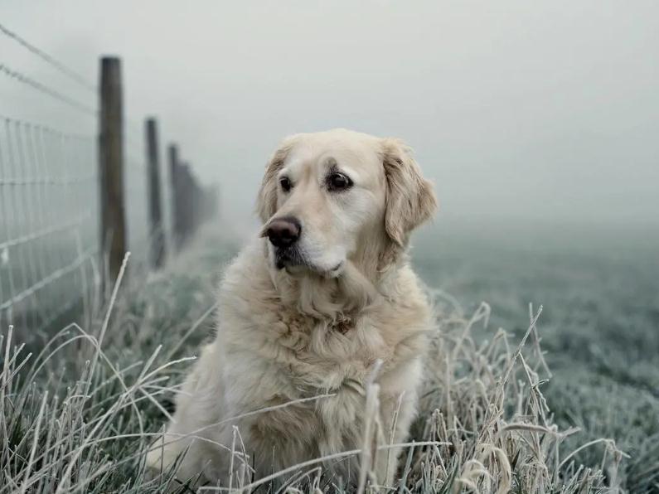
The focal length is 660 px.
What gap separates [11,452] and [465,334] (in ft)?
6.59

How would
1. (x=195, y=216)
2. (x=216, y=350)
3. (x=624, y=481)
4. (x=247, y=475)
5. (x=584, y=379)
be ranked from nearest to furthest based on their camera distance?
(x=247, y=475) < (x=216, y=350) < (x=624, y=481) < (x=584, y=379) < (x=195, y=216)

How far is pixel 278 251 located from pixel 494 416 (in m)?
0.92

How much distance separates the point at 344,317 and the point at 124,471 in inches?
38.0

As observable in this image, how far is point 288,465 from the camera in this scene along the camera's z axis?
234cm

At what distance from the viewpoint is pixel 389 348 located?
2.45 meters

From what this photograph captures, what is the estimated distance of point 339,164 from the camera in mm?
2579

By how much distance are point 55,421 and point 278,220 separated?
98 centimetres

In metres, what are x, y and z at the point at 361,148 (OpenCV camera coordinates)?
(0.13, -0.39, 2.67)

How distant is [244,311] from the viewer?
2472 millimetres

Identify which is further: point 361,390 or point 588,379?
point 588,379

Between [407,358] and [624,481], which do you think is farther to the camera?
[624,481]

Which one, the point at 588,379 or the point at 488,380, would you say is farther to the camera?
the point at 588,379

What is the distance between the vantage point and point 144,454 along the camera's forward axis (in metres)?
2.13

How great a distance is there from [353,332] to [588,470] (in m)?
0.94

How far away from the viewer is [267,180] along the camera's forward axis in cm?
291

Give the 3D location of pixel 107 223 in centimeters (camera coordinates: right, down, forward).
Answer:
(-166, -18, 490)

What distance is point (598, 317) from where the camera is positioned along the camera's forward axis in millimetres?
7413

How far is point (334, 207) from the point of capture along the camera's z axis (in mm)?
2528

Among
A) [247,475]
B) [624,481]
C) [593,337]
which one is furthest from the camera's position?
[593,337]

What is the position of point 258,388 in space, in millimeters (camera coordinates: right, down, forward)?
(-246, 487, 2280)

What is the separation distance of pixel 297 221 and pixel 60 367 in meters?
1.78

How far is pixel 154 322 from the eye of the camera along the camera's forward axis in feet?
14.2
